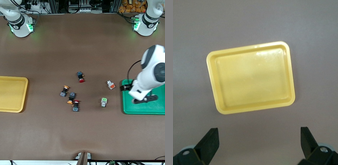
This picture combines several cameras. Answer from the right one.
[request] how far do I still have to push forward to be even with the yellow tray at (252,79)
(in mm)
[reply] 430 millimetres.
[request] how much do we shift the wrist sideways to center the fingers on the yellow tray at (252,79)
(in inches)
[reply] 2.2 inches left to line up with the yellow tray at (252,79).
